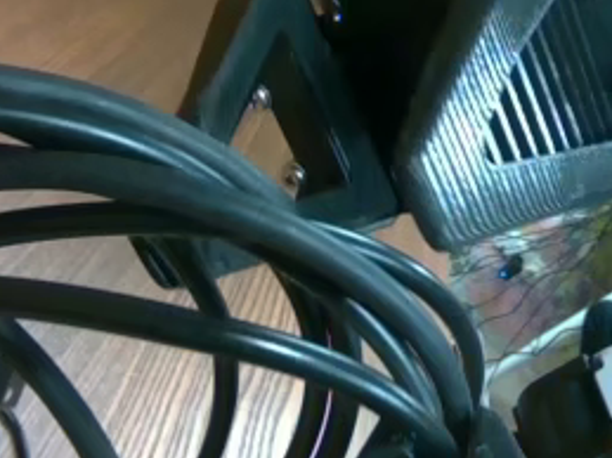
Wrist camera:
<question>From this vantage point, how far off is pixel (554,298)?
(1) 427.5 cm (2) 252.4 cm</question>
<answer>(2)</answer>
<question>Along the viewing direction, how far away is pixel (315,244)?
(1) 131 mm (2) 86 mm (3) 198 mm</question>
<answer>(2)</answer>
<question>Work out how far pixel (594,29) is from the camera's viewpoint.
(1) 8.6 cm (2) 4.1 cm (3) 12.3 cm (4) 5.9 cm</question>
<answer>(3)</answer>
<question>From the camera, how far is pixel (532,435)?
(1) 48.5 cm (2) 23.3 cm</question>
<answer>(1)</answer>
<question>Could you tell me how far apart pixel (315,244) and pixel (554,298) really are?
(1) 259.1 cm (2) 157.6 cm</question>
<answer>(1)</answer>
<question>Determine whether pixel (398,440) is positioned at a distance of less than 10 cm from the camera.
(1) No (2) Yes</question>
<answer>(2)</answer>
